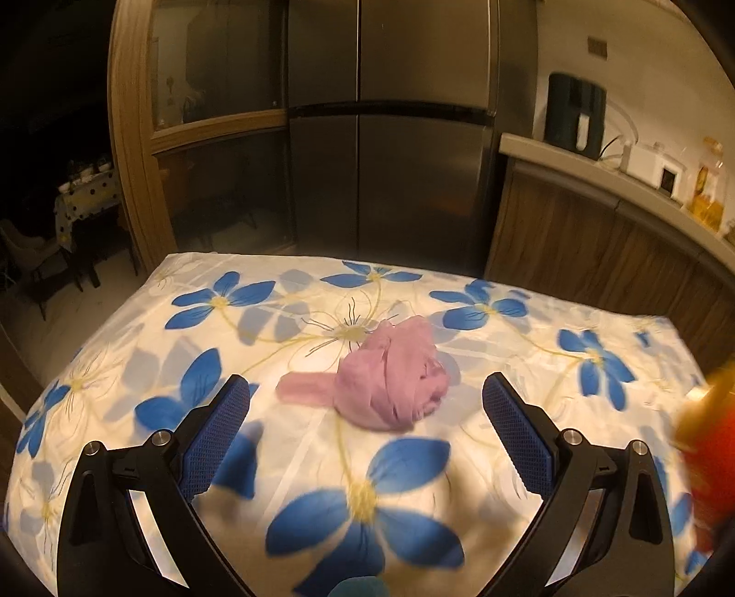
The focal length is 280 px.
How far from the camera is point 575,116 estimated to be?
1.883 feet

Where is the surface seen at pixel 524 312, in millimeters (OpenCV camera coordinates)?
(154, 12, 245)

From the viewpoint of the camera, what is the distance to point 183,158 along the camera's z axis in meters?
0.70

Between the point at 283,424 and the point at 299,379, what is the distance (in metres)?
0.04

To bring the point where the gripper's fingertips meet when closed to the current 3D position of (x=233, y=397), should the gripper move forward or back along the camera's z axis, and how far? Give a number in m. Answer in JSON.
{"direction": "back", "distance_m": 0.035}

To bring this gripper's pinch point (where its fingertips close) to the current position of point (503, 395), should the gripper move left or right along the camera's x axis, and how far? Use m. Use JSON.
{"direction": "right", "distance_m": 0.052}

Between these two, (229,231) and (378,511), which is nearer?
(378,511)

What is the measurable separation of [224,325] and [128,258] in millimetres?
2314

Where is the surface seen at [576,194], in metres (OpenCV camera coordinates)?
(0.523, -0.263, 0.524)

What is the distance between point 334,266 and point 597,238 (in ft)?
2.21

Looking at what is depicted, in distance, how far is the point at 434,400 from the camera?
0.16m

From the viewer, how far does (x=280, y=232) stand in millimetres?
1174

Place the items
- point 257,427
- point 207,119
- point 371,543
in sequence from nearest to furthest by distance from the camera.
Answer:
point 371,543, point 257,427, point 207,119

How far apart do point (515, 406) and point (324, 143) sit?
91.1cm

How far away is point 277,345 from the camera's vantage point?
0.20 meters

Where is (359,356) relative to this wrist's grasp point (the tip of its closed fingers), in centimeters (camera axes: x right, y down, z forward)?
(-0.4, -0.2, 3.5)

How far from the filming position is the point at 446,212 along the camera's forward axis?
0.67 meters

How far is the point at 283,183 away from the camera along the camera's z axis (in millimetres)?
1074

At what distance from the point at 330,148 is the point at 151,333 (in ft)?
2.57

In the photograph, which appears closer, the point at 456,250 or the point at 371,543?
the point at 371,543

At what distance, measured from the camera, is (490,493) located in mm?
117

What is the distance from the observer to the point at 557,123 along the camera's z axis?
64.8cm

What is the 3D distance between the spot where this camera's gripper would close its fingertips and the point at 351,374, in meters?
0.03

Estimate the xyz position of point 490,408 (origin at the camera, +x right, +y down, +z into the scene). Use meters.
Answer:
(0.052, 0.045, 0.104)

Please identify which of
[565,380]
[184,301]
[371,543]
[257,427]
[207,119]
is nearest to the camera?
[371,543]

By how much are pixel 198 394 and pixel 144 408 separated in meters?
0.04

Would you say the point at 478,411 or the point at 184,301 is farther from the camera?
the point at 184,301
